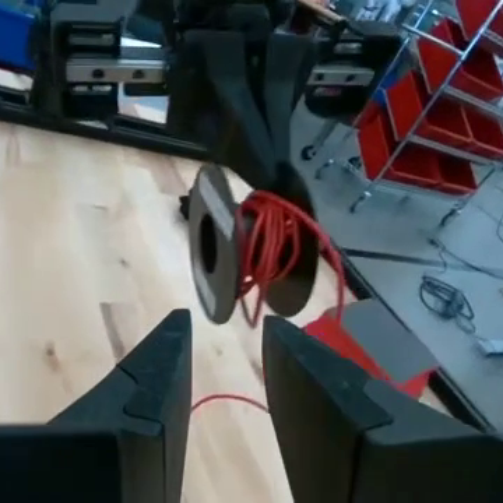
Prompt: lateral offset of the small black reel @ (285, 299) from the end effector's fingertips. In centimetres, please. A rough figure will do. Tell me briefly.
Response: I'd say 3 centimeters to the right.

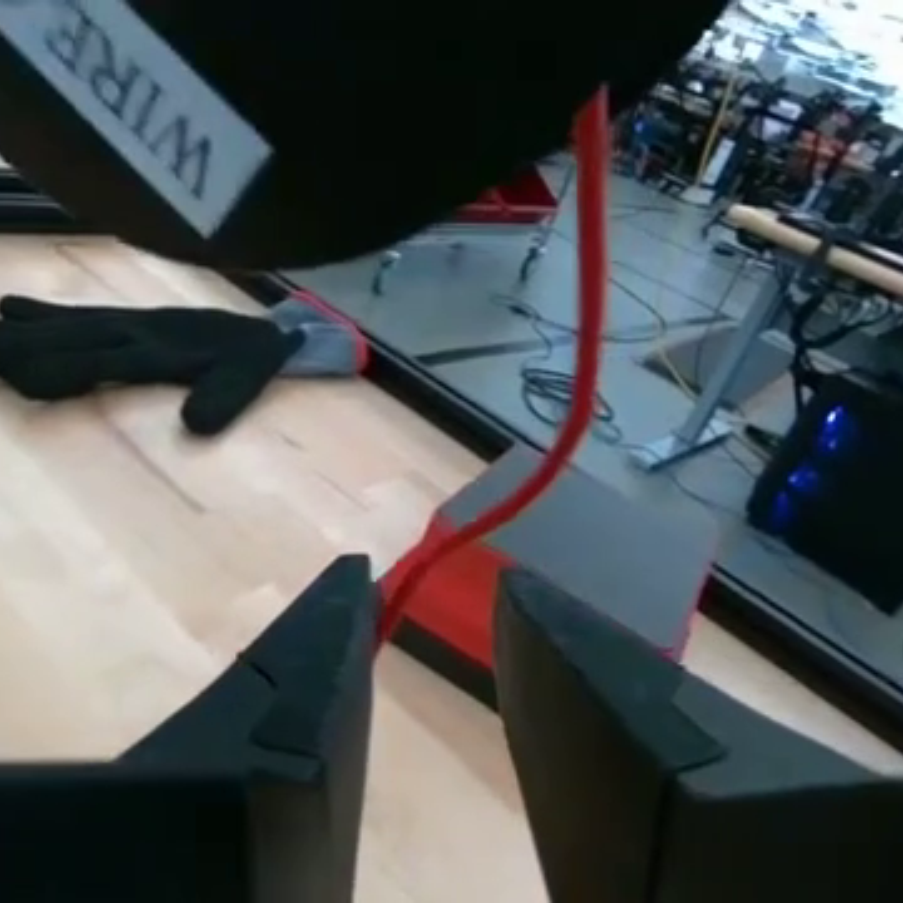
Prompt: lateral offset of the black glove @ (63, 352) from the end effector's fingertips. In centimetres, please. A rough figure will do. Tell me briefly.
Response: I'd say 15 centimeters to the left.

